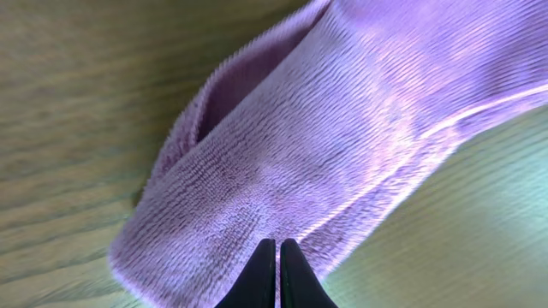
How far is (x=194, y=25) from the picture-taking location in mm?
134

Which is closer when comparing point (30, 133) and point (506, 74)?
point (30, 133)

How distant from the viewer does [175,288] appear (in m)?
0.129

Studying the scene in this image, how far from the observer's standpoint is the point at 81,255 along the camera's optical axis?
0.131 m

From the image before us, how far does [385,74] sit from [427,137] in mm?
44

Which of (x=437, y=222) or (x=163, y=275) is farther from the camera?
(x=437, y=222)

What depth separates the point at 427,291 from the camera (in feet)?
0.574

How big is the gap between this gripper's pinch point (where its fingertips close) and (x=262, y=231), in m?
0.042

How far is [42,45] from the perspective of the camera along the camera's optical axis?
0.398 ft

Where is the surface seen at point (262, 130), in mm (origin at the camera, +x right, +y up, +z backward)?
(-6, 11, -130)

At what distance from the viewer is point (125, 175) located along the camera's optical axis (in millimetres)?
133

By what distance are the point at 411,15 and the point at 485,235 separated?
0.148 meters

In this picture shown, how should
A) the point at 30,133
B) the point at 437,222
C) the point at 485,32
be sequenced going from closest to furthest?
the point at 30,133
the point at 485,32
the point at 437,222

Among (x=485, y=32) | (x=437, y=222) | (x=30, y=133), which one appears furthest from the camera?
(x=437, y=222)

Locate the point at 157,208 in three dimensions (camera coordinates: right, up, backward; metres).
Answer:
(-0.052, -0.023, -0.122)

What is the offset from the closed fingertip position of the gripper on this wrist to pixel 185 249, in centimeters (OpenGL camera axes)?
(-4.0, -0.9, -3.1)

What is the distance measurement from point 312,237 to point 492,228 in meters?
0.130

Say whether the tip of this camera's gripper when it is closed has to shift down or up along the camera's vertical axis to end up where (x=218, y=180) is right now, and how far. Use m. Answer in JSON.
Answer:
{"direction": "up", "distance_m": 0.022}

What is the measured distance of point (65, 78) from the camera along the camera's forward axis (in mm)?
124

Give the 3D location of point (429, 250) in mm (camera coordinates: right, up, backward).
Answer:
(96, -60, -173)

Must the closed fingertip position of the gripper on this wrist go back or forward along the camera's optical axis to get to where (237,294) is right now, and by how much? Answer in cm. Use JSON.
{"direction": "back", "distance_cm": 3.6}

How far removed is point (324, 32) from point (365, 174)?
73 mm

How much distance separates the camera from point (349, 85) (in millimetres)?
135

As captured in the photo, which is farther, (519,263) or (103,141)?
(519,263)

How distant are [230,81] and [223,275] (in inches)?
3.64

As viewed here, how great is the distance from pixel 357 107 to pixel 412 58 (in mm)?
41

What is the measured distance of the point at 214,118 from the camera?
131 mm
